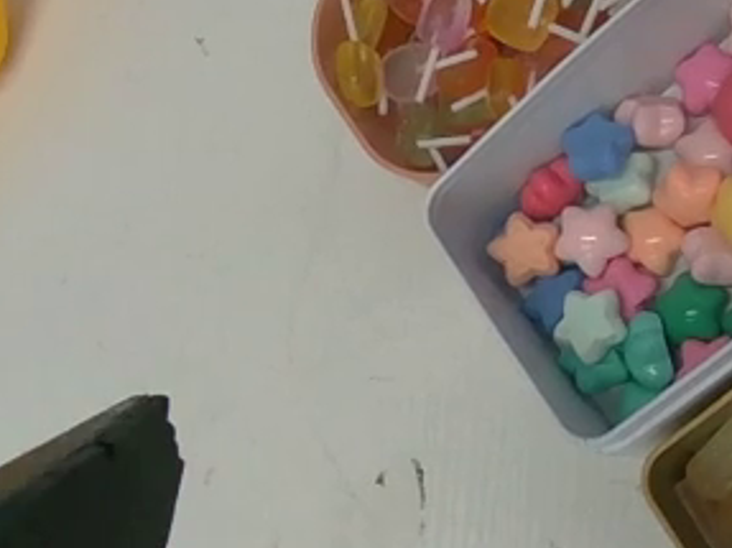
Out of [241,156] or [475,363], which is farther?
[241,156]

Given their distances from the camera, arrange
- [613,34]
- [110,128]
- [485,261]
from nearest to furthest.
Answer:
1. [613,34]
2. [485,261]
3. [110,128]

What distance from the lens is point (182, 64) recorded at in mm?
488

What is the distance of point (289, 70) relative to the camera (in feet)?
1.498

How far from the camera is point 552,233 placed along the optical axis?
1.145ft

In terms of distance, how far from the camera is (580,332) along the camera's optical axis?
0.336 m

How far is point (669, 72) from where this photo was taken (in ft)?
1.147

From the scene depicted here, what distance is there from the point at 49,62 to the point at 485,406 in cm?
28.1

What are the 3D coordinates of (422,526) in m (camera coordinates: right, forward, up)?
(0.021, 0.386, -0.088)

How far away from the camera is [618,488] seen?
0.350 meters

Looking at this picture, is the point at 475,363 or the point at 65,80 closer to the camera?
the point at 475,363

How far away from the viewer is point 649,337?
333mm

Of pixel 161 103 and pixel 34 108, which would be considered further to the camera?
pixel 34 108

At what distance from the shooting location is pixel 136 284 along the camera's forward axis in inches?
18.86

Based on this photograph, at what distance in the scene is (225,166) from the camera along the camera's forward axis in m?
0.465

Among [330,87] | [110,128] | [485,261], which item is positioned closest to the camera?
[485,261]

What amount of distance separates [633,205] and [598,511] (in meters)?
0.100

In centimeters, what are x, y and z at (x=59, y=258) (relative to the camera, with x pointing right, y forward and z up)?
(-13.3, 50.6, 0.7)

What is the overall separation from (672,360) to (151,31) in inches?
11.22

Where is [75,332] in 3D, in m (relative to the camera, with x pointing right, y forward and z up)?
(-0.123, 0.493, -0.025)

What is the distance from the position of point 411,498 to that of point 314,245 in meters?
0.106

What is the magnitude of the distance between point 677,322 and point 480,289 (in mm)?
63

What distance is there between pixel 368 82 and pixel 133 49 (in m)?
0.158
